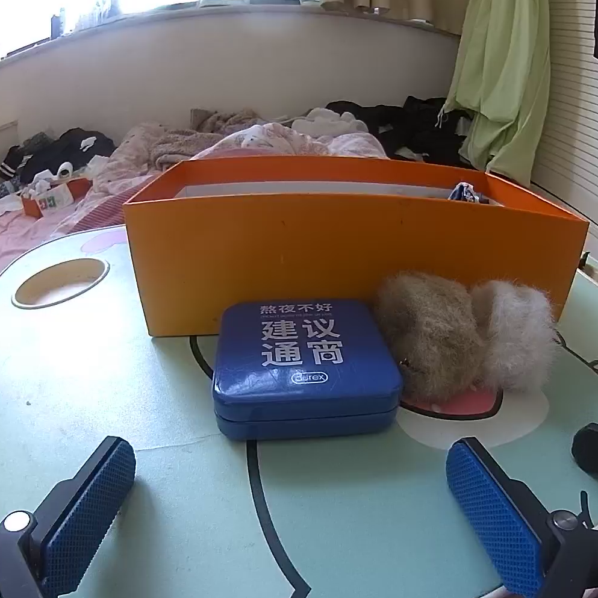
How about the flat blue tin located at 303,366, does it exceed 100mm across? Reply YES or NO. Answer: NO
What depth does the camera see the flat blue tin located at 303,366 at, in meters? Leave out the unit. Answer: 0.139
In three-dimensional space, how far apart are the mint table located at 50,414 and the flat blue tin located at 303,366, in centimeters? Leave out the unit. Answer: 12.2
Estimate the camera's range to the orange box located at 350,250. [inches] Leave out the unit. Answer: 6.6
